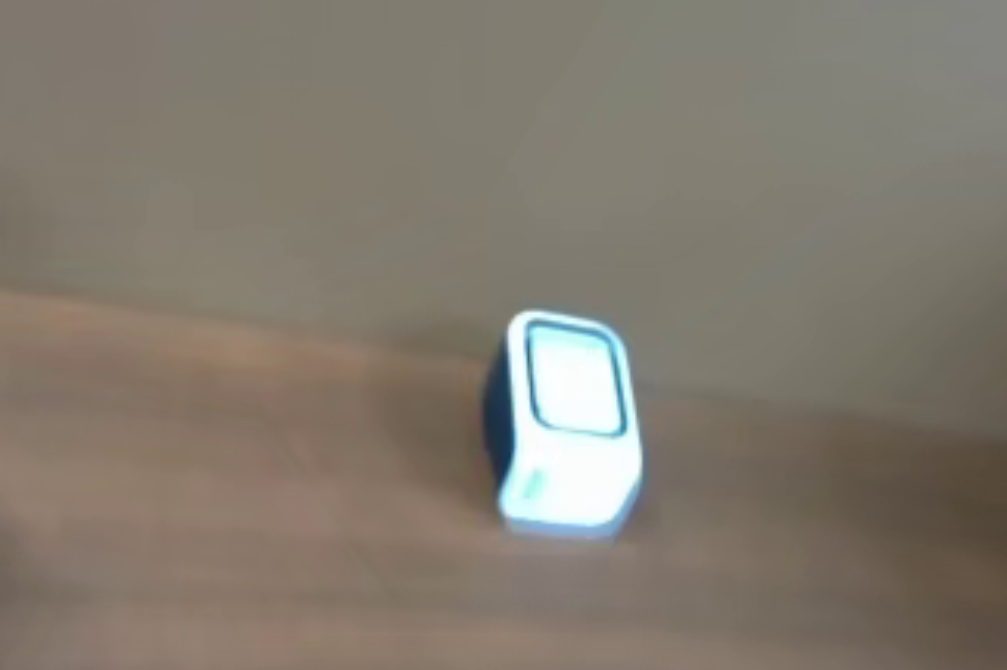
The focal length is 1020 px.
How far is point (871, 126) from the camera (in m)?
0.694
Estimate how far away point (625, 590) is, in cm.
65.0
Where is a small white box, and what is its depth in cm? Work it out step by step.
Position in the image: (562, 428)
Edge pixels: (562, 316), (562, 534)
Apparent size = 534 - 316 = 218 px
True size ≈ 14.6 cm
Distance from the camera = focal length * true size / apparent size = 1020 * 14.6 / 218 = 68.3 cm
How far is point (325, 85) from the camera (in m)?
0.607
